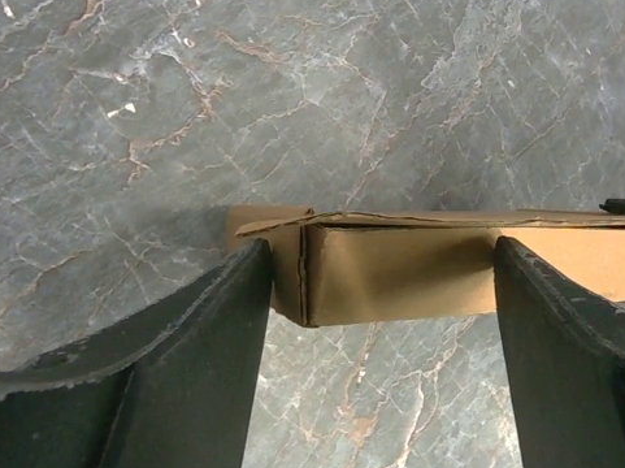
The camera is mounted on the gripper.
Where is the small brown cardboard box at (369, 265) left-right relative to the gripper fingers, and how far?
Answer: Looks like 3 millimeters to the left.
